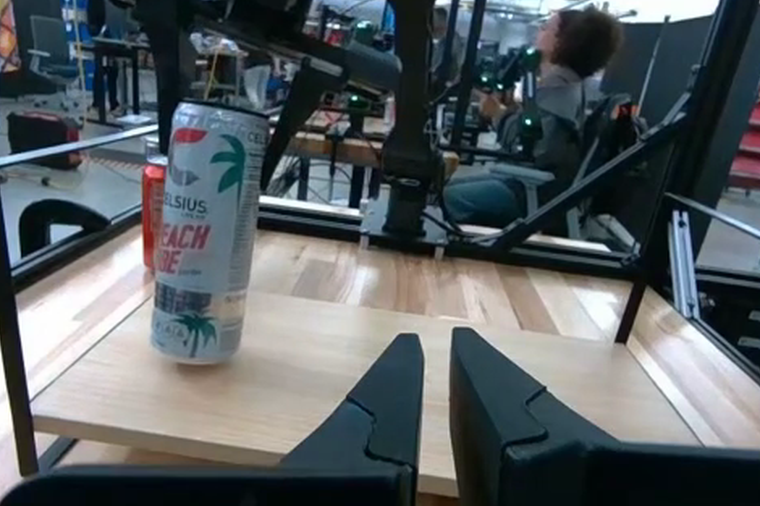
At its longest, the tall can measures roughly 0.15 meters.
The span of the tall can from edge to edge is 0.06 meters.
